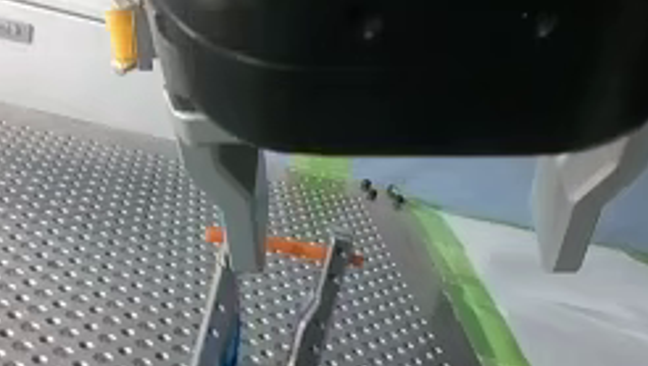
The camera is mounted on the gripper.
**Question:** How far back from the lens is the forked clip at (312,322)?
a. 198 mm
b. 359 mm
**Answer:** a. 198 mm

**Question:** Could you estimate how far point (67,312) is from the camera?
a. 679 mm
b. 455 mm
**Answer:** b. 455 mm

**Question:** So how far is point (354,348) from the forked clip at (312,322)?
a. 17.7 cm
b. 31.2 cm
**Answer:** b. 31.2 cm

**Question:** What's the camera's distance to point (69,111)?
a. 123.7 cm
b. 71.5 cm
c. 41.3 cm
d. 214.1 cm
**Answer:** a. 123.7 cm

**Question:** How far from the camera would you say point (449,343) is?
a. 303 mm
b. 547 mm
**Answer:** b. 547 mm

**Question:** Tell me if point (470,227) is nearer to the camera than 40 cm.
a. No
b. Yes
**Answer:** a. No

